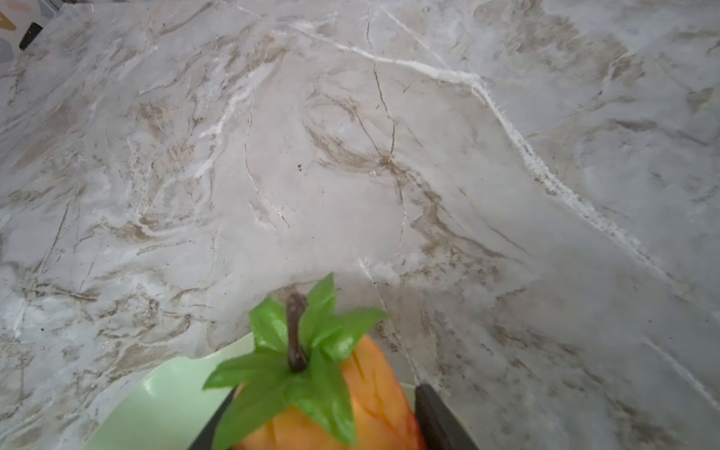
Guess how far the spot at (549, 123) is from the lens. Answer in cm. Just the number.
23.8
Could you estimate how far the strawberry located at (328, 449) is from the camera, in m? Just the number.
0.065
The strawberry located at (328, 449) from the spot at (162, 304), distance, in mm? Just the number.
224
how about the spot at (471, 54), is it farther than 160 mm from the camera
Yes.
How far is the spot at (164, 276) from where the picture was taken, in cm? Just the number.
24.2
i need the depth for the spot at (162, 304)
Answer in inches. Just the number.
9.2
